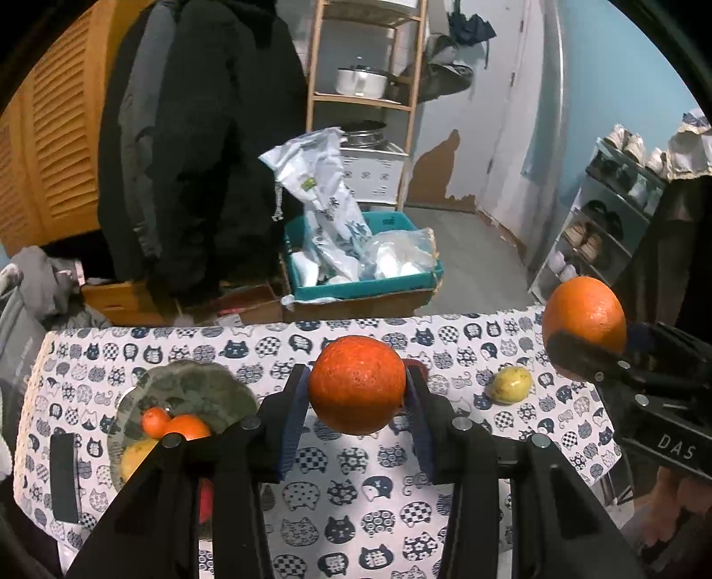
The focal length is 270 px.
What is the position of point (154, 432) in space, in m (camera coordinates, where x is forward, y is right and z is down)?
(0.254, -0.260, 0.171)

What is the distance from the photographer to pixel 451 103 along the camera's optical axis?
1239 mm

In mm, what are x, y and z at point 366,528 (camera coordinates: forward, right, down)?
(233, 14, 261)

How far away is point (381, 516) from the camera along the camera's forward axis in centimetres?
24.6

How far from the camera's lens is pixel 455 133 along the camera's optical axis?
138.3 cm

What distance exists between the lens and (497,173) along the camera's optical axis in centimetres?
155.2

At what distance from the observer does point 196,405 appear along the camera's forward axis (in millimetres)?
323

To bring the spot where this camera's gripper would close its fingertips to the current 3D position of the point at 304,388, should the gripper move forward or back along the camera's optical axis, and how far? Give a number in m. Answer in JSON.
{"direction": "back", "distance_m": 0.026}

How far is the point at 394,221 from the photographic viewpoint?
2.575ft

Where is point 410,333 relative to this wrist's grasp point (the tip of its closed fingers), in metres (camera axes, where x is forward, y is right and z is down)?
(0.307, 0.093, 0.019)

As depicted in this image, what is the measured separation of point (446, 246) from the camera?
1.435 m

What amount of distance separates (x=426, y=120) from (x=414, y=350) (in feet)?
4.844

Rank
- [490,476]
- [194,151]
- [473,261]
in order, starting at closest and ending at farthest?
[490,476] < [194,151] < [473,261]

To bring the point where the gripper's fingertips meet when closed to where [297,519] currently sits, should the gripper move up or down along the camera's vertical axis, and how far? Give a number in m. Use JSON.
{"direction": "down", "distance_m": 0.203}

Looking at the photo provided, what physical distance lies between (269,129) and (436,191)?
1453mm

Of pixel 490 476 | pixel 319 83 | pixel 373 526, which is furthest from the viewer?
pixel 319 83

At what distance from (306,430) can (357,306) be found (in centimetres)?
33.8

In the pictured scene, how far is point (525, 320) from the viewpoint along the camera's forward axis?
1.627ft

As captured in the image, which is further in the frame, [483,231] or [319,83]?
[483,231]

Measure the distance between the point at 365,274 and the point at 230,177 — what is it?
14.98 inches

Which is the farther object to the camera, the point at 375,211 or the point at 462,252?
the point at 462,252

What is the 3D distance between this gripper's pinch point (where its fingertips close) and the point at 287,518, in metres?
0.235

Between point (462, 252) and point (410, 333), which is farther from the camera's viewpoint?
point (462, 252)

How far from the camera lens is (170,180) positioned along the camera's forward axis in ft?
1.254

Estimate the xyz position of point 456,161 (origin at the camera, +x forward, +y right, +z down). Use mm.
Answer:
(1533, 668, -905)

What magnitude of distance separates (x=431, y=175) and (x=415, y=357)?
1.524 metres

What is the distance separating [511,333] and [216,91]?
747 millimetres
